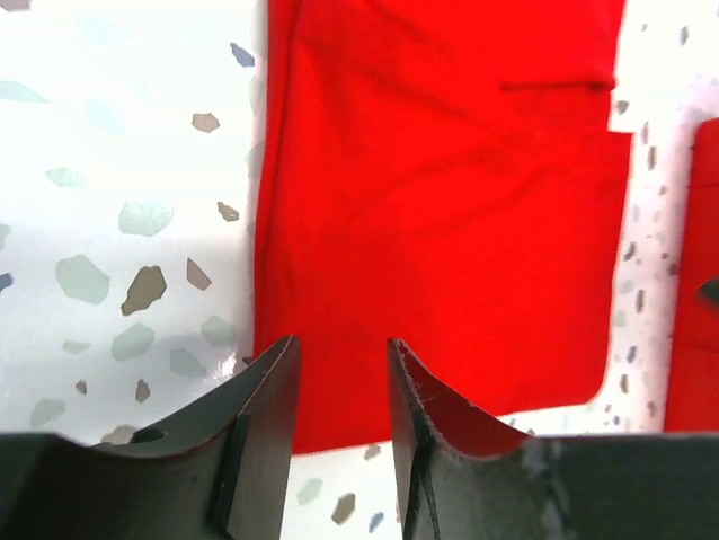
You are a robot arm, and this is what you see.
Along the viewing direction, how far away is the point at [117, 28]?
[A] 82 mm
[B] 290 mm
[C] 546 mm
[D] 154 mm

D

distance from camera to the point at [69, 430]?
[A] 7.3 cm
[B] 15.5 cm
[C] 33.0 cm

B

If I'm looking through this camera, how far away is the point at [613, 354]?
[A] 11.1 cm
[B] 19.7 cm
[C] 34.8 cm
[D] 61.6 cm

C

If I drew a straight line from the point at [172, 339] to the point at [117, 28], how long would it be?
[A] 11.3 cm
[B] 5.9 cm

A

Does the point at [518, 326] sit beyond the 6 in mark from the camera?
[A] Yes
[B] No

A

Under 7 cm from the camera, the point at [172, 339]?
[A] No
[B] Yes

A

